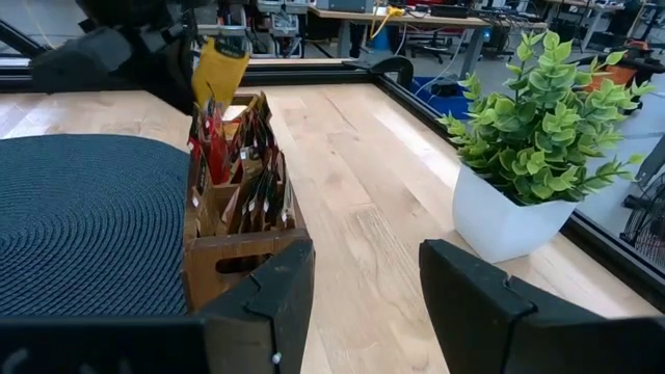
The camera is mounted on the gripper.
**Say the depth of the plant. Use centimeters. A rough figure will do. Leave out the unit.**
22

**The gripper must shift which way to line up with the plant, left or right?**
right

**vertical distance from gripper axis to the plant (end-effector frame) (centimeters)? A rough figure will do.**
up: 1

